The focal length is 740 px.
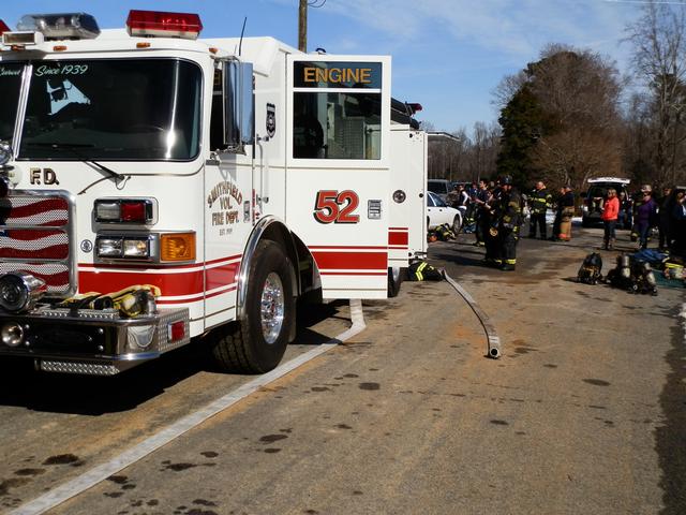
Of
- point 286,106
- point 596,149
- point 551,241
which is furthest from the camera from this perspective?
point 596,149

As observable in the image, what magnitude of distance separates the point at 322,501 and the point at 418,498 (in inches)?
19.9

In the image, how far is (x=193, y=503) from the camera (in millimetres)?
3711

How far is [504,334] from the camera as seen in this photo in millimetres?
8250

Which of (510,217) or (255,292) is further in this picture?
(510,217)

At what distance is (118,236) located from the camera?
15.4ft

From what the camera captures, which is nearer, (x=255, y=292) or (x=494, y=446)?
(x=494, y=446)

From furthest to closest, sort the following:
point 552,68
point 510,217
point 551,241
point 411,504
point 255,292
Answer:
1. point 552,68
2. point 551,241
3. point 510,217
4. point 255,292
5. point 411,504

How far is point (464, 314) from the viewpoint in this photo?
9.38 metres

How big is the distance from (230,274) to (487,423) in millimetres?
2128

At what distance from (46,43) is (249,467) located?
126 inches

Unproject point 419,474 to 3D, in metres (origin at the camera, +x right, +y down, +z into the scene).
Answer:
(0.43, 1.22, 4.14)

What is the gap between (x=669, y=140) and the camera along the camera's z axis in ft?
152

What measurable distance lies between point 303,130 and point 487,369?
2.77m

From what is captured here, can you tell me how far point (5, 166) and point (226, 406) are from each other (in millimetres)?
2203

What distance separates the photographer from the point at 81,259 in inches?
189

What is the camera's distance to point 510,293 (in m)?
11.5

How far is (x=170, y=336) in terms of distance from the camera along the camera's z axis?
15.3ft

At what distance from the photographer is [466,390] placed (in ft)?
19.3

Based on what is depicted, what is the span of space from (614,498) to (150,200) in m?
3.21

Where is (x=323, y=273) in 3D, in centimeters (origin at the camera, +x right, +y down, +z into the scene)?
(-19, 15, 706)

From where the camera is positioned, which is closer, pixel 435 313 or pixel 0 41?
pixel 0 41

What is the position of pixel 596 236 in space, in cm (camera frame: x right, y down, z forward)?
(836, -69, 2431)
